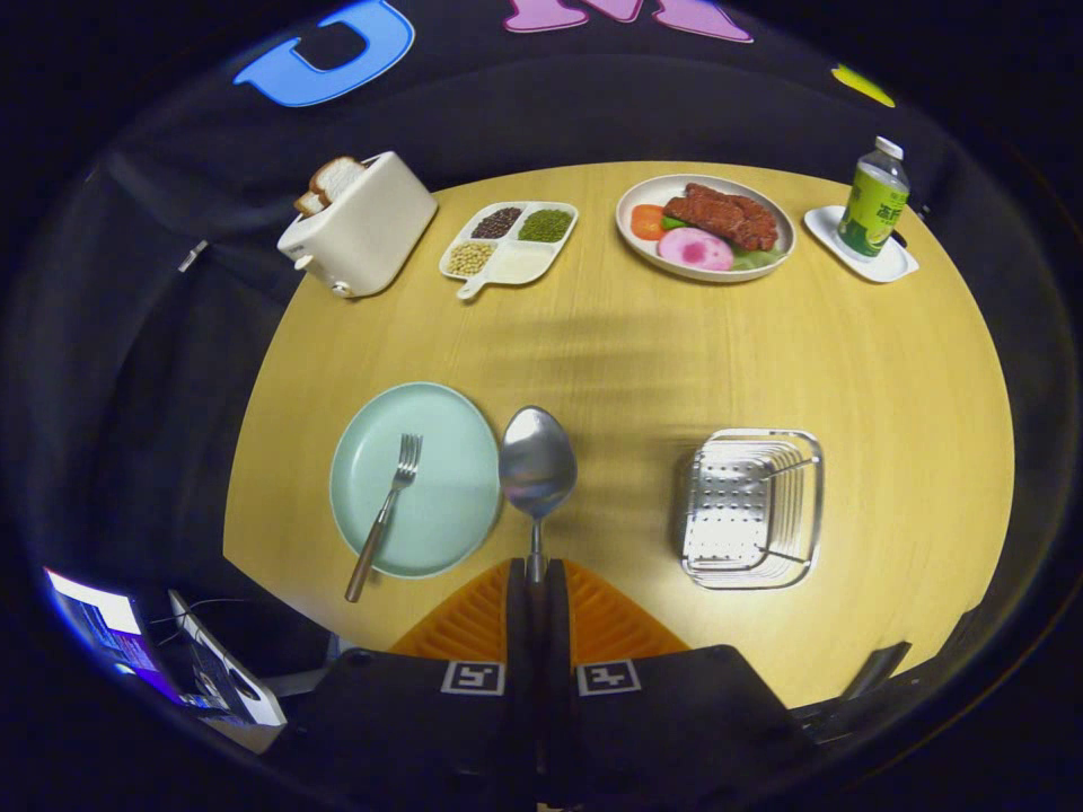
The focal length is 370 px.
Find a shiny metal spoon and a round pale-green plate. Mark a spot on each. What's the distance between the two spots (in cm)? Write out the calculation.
Shiny metal spoon: pixel (538, 465), depth ≈ 15.9 cm
Round pale-green plate: pixel (442, 508), depth ≈ 32.9 cm
Offset across the image ≈ 11.6 cm
Depth offset = 32.9 − 15.9 = 17.0 cm
Straight-line distance = √(offset across the image² + depth offset²) = √(11.6² + 17.0²) = 20.6 cm
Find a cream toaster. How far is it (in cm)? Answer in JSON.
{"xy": [363, 231], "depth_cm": 38.2}
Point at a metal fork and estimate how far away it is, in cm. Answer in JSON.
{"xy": [378, 529], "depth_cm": 31.8}
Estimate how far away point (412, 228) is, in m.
0.461
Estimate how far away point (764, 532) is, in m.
0.242
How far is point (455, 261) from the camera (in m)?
0.422
